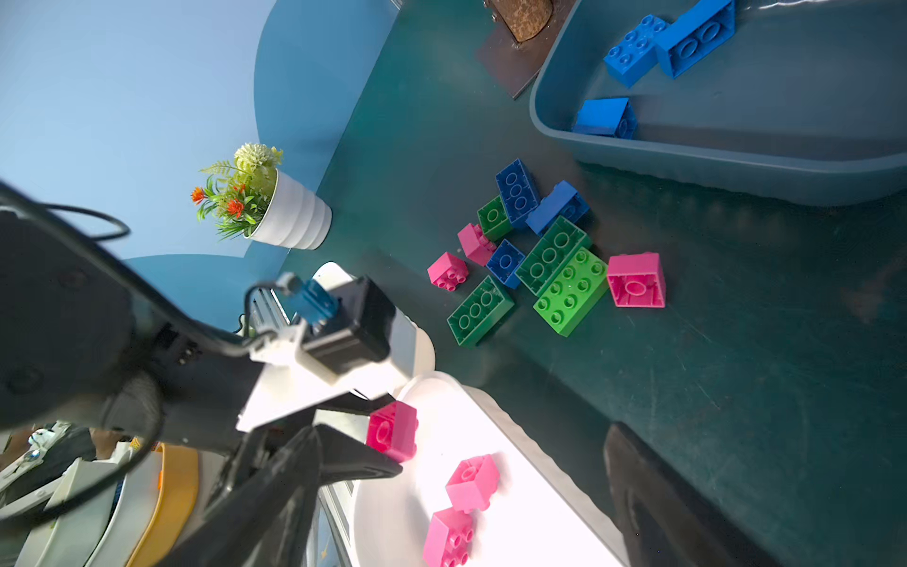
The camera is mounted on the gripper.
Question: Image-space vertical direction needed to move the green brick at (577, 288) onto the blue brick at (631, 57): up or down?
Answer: Up.

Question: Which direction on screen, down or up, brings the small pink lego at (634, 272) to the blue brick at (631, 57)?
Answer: Up.

